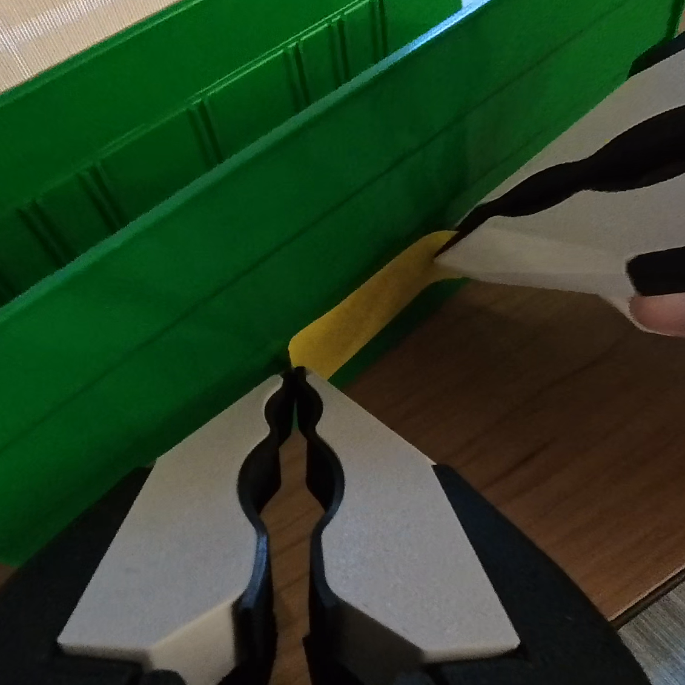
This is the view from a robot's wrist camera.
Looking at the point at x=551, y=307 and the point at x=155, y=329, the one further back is the point at x=551, y=307.
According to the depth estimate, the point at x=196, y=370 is 12 cm from the camera.
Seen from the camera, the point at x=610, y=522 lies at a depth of 14 cm.
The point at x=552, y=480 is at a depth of 15 cm.
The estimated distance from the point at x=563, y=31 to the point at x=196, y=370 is 14 cm.
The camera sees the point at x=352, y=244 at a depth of 14 cm.
